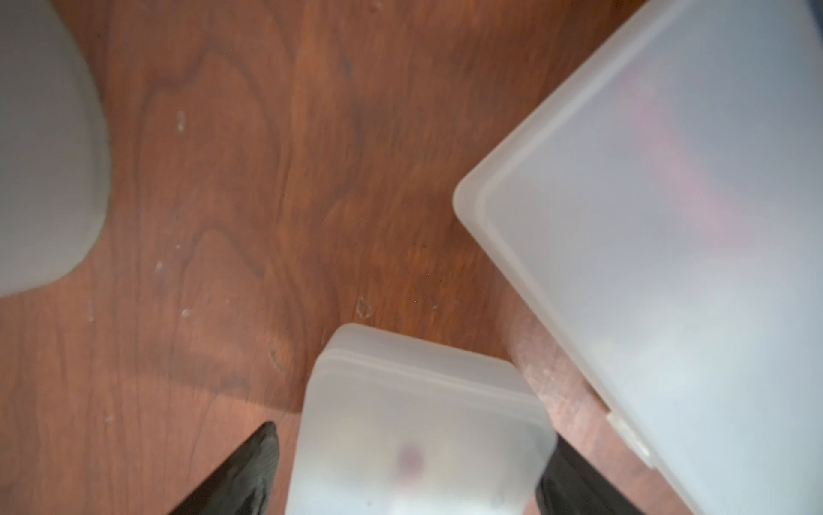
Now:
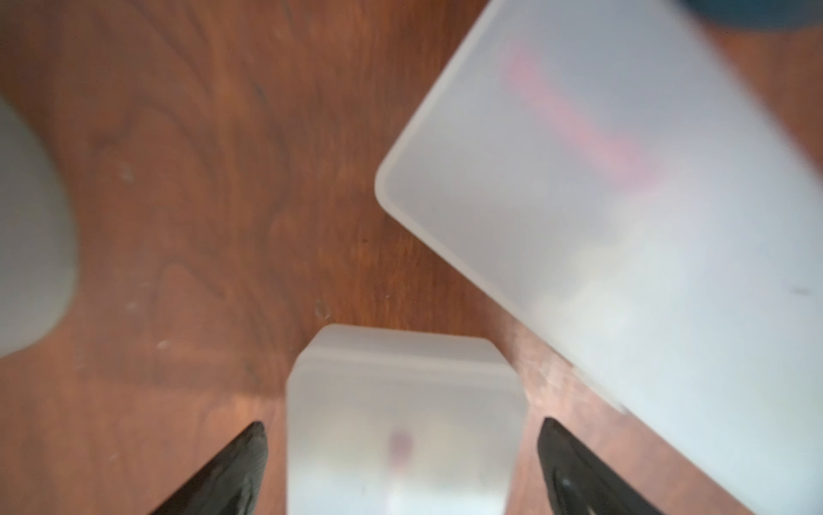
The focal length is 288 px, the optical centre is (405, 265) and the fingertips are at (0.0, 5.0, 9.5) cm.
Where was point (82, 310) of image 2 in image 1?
[103, 261]
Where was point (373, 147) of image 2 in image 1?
[455, 150]
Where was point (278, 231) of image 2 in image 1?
[335, 217]
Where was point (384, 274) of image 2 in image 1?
[436, 284]
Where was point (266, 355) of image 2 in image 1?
[295, 343]
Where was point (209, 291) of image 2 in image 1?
[248, 266]
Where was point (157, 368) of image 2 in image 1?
[174, 337]
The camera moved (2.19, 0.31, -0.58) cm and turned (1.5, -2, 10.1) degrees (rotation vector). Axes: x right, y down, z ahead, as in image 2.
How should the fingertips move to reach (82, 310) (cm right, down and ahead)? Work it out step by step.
Match in image 1: (103, 261)
Lens distortion: small
Corrected for the turn = (103, 261) rotated by (-1.5, 2, -10.1) degrees = (127, 319)
Parallax in x = 127 - 82 = 45 px
Pixels from centre = 127 - 405 = -278 px
Depth = (focal length * move right - pixels from centre * move ahead) / parallax = (288 * 2.19 - (-278) * (-0.58)) / 45 = (630.72 - 161.24) / 45 = 469.48 / 45 = 10.4 cm
Right of the camera = (x - centre x) * depth / focal length = (82 - 405) * 10.4 / 288 = -11.7 cm
Down from the camera = (y - centre y) * depth / focal length = (310 - 265) * 10.4 / 288 = 1.6 cm
From the fingertips = (right, down, depth) - fingertips = (-11.7, 1.6, 10.4) - (0.0, 5.0, 9.5) = (-11.7, -3.4, 0.9) cm
Between the fingers? no
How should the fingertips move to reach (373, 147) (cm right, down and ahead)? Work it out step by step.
Match in image 1: (455, 150)
Lens distortion: small
Corrected for the turn = (455, 150) rotated by (-1.5, 2, -10.1) degrees = (445, 150)
Parallax in x = 445 - 373 = 72 px
Pixels from centre = 445 - 405 = 40 px
Depth = (focal length * move right - pixels from centre * move ahead) / parallax = (288 * 2.19 - 40 * (-0.58)) / 72 = (630.72 - (-23.2)) / 72 = 653.92 / 72 = 9.1 cm
Right of the camera: about -1.0 cm
Down from the camera: about -3.5 cm
From the fingertips = (right, down, depth) - fingertips = (-1.0, -3.5, 9.1) - (0.0, 5.0, 9.5) = (-1.0, -8.5, -0.4) cm
Between the fingers? no
